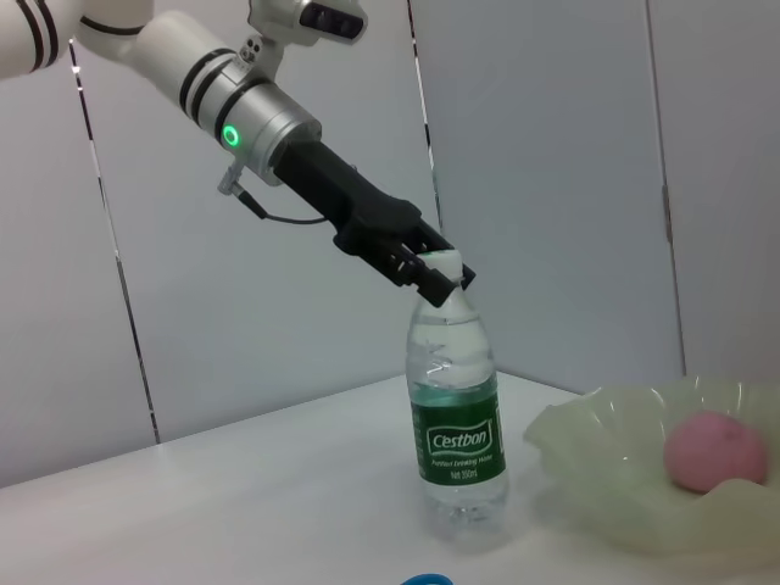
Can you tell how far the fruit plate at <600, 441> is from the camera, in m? approximately 0.580 m
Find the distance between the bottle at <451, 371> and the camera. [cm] approximately 48.0 cm
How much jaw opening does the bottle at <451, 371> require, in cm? approximately 5.8 cm
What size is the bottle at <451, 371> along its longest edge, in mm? approximately 154 mm
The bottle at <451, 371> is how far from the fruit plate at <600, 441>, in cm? approximately 17.2 cm
